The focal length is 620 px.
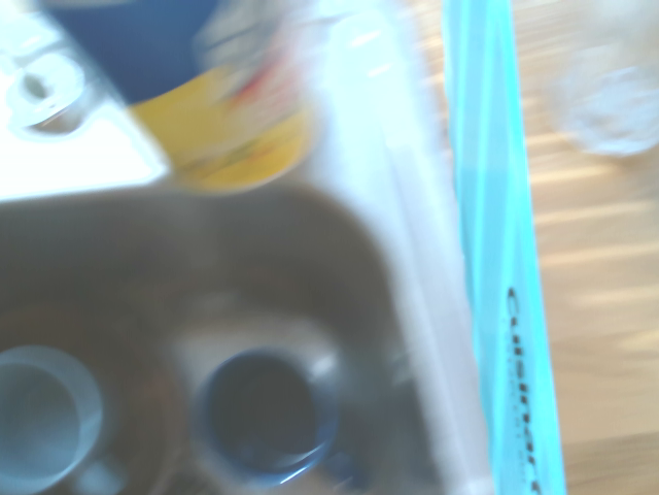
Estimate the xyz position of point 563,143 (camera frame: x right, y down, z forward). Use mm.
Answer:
(128, -54, 345)

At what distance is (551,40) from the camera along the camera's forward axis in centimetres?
36.2

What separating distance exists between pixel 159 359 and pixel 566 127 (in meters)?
0.31

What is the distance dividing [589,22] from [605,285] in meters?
0.15

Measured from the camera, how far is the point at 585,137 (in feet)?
1.13

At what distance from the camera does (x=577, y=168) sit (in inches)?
13.44

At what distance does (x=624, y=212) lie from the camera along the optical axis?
1.097 feet

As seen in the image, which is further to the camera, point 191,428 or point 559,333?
point 191,428

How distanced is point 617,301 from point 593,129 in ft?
0.31

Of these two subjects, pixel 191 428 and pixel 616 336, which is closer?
pixel 616 336

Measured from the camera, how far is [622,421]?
306 mm

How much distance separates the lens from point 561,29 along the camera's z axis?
364 millimetres

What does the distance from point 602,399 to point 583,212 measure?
0.315ft

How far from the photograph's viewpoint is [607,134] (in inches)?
13.53

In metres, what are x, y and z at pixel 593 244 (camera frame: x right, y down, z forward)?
(0.138, 0.002, 0.329)

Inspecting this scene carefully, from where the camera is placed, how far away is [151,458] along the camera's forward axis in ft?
1.44

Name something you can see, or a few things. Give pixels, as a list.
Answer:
- knife [493, 258]
